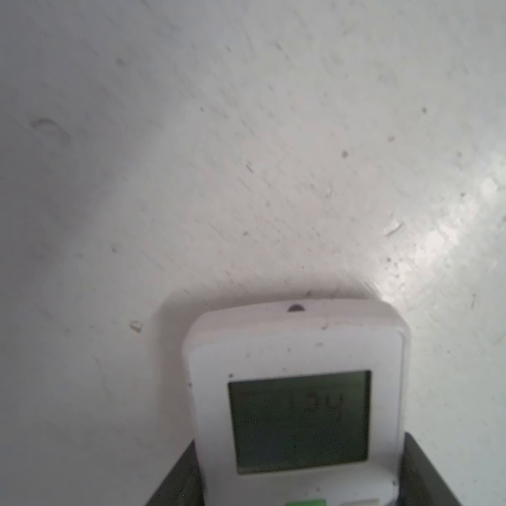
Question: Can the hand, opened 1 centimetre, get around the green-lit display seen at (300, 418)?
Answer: Nope

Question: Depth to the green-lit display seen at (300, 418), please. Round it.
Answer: Around 7 centimetres

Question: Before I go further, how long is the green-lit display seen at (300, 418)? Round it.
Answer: Around 3 centimetres

